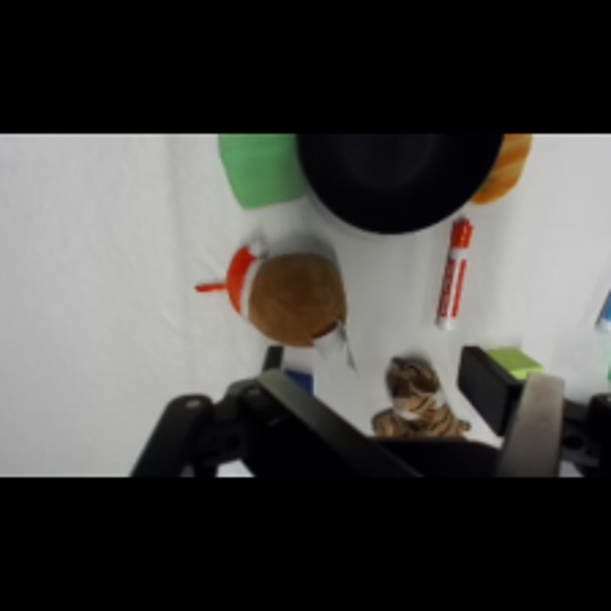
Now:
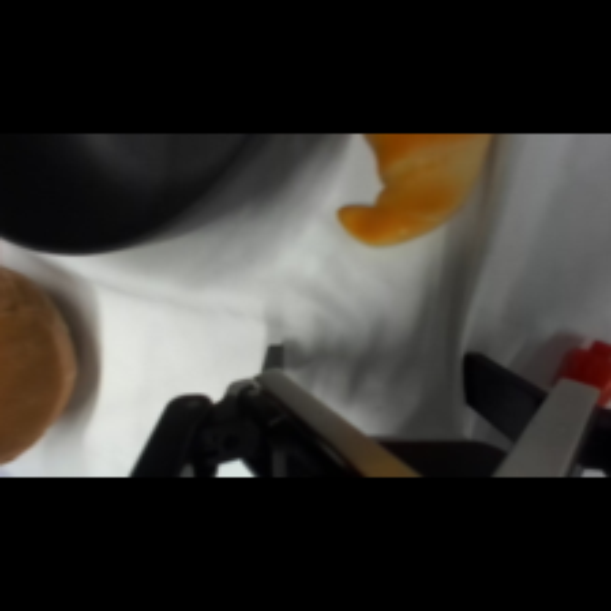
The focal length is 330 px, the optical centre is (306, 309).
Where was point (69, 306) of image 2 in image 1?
[326, 264]
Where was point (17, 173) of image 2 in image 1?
[338, 203]
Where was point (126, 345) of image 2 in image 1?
[361, 276]
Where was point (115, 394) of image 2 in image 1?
[357, 301]
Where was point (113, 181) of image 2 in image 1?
[359, 196]
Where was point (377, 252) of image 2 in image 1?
[482, 207]
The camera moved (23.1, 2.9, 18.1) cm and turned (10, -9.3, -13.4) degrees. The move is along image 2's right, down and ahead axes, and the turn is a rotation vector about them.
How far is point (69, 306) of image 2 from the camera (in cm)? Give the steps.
Same point in image 1: (326, 264)
Lens distortion: small
With the camera's turn undone = (326, 264) rotated by (-10, 9.3, 13.4) degrees = (383, 333)
Shift in x = 383 - 69 = 314 px
Pixels from centre = 383 - 306 = 77 px
Depth = (focal length * move right - pixels from centre * move ahead) / shift = (330 * 23.1 - 77 * 18.1) / 314 = (7623 - 1393.7) / 314 = 6229.3 / 314 = 19.8 cm
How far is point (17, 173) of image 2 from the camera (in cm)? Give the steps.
Same point in image 1: (338, 203)
Lens distortion: small
With the camera's turn undone = (338, 203) rotated by (-10, 9.3, 13.4) degrees = (408, 277)
Shift in x = 408 - 17 = 391 px
Pixels from centre = 408 - 306 = 102 px
Depth = (focal length * move right - pixels from centre * move ahead) / shift = (330 * 23.1 - 102 * 18.1) / 391 = (7623 - 1846.2) / 391 = 5776.8 / 391 = 14.8 cm
